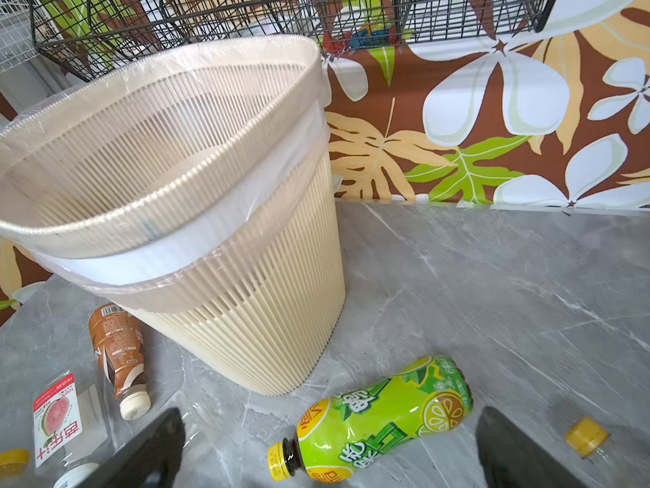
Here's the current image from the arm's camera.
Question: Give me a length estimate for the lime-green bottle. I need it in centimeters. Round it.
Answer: 21 centimetres.

